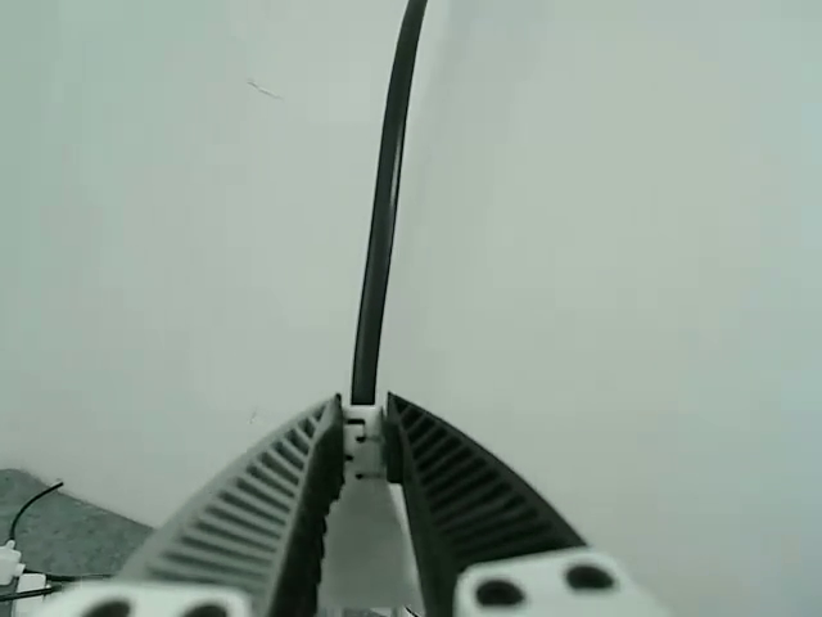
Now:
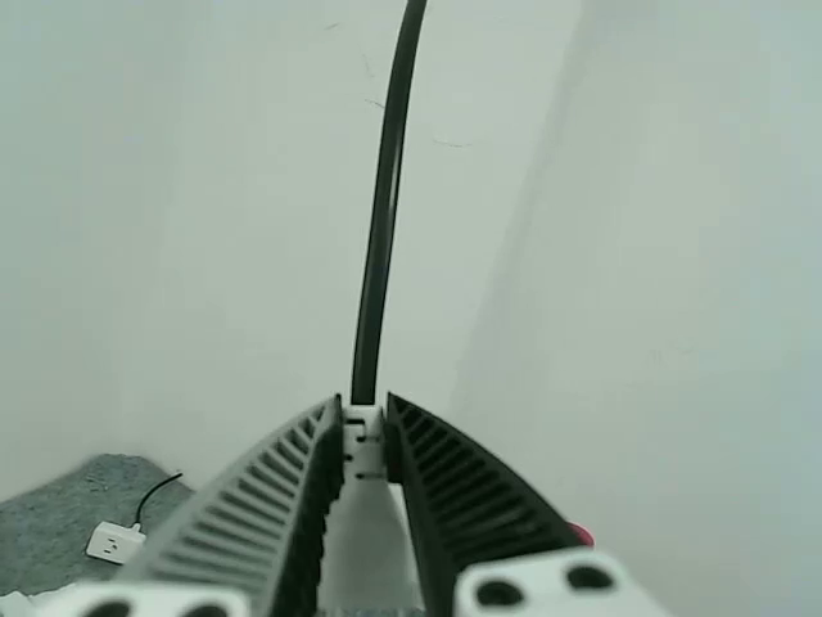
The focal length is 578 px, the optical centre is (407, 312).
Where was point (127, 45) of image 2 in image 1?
out of view
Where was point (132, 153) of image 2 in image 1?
out of view
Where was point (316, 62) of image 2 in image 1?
[177, 35]
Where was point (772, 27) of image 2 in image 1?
out of view
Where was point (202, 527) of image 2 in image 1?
on the gripper
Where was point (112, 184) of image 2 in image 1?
out of view
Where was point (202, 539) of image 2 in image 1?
on the gripper
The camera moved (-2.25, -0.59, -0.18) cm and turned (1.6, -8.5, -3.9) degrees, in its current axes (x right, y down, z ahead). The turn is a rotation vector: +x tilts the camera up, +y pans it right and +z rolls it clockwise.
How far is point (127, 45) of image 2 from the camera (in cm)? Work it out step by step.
In image 1: out of view, so can't triangulate
Estimated depth ≈ 52.0 cm
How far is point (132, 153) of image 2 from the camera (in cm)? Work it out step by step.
In image 1: out of view, so can't triangulate
Estimated depth ≈ 57.7 cm
